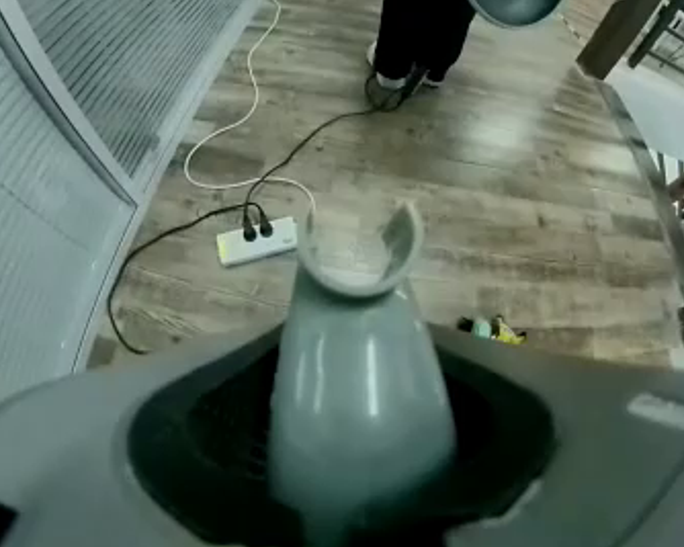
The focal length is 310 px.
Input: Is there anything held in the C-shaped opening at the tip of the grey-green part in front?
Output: No, the opening looks empty, with only the floor visible through it.
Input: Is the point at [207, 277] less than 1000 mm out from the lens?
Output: Yes.
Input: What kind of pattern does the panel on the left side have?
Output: It has a pattern of fine parallel lines, like ribbing or slats.
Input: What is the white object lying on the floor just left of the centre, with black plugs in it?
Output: It is a power strip.
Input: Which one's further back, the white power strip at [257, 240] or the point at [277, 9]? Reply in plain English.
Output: Of the white power strip at [257, 240] and the point at [277, 9], the one with the larger depth is the point at [277, 9].
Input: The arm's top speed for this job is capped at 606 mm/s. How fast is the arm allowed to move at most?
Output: 606 mm/s
